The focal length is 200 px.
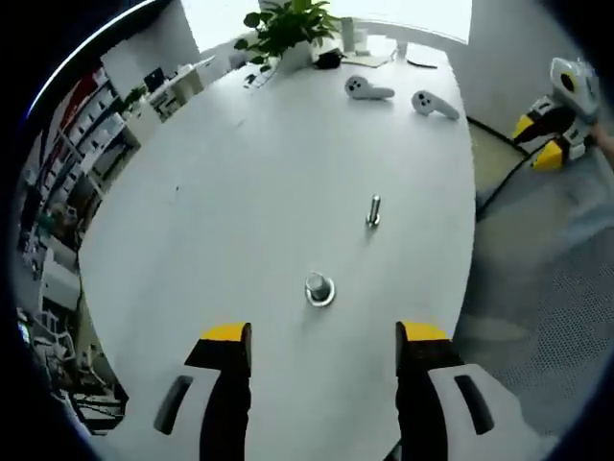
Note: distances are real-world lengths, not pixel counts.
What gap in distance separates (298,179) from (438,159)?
0.275m

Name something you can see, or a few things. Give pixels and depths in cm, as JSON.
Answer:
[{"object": "washer", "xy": [318, 291], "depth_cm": 19.7}]

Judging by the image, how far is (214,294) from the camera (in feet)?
0.872

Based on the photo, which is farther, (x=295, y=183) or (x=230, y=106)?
(x=230, y=106)

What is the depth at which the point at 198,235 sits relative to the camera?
12.49 inches

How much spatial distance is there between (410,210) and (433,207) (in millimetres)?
43

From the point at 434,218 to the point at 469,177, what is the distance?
147 mm

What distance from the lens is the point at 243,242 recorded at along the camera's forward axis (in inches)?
11.78

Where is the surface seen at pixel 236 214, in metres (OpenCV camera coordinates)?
(-0.142, -0.032, 0.325)

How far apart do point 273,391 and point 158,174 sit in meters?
0.610

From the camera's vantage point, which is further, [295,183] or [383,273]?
[295,183]

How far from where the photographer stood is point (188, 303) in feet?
0.859

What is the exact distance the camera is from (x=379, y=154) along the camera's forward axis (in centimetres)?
34.9

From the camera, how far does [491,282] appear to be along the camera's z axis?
22.2 centimetres

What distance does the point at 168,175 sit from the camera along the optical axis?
0.424 meters

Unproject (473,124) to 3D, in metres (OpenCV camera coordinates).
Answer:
(1.914, -1.360, 1.707)

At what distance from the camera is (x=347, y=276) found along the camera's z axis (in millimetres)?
259

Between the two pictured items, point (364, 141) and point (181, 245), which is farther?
point (364, 141)
